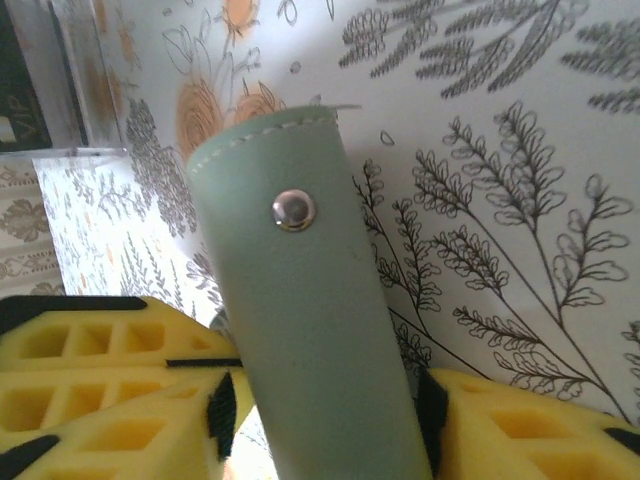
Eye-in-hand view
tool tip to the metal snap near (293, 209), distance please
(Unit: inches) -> 1.9
